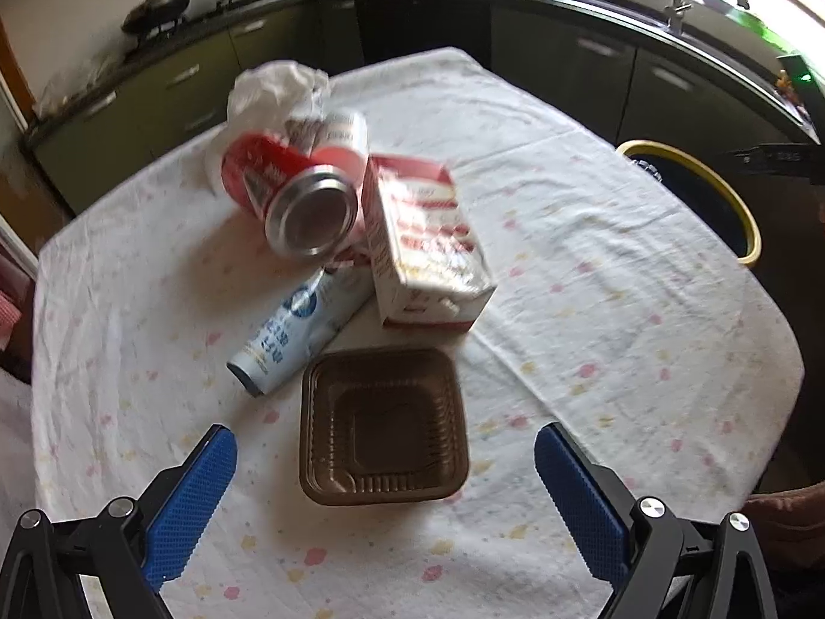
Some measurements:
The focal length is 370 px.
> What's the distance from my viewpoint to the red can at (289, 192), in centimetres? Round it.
19 cm
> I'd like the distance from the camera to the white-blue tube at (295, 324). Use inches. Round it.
7 in
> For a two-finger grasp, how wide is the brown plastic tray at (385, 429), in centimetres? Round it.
7 cm
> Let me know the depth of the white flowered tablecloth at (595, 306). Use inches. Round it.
8 in
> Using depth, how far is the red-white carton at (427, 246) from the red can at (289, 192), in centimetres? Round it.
8 cm
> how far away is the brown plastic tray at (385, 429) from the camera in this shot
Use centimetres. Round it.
17 cm
